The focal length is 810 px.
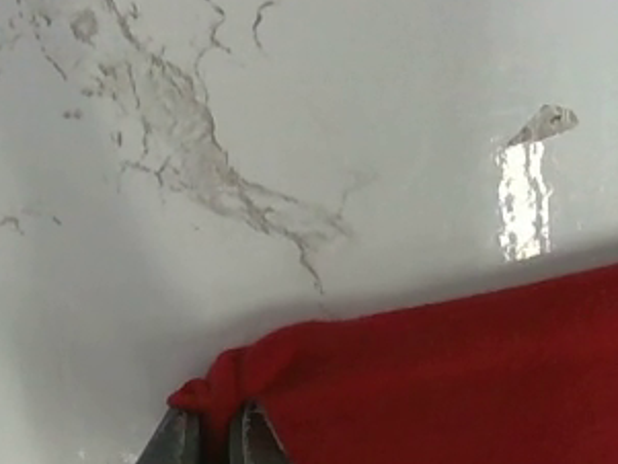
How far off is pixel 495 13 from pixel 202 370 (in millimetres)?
79

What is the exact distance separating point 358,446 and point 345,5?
3.16 inches

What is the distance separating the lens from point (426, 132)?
141 millimetres

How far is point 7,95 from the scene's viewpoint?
12.9cm

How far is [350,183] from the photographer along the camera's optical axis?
141 mm

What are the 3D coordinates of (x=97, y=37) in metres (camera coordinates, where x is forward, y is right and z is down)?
(0.129, -0.034, -0.031)

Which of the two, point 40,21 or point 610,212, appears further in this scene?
point 610,212

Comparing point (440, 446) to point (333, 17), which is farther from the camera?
point (440, 446)

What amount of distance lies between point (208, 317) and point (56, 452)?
4.1 cm

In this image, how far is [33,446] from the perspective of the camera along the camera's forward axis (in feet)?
0.483

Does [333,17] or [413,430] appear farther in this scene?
[413,430]

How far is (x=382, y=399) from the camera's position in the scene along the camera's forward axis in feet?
0.500

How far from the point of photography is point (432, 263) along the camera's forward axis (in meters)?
0.148

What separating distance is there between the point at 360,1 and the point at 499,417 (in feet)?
0.264

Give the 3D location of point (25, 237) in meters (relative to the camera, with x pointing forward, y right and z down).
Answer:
(0.136, -0.049, 0.001)

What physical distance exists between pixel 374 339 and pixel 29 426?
6.7 cm

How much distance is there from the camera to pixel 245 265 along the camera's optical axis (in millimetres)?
143

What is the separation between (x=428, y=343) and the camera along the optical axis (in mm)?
150

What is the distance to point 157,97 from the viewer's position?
0.435ft

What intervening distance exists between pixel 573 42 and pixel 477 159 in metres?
0.024

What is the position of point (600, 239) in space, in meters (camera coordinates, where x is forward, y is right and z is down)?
(0.151, 0.052, 0.002)
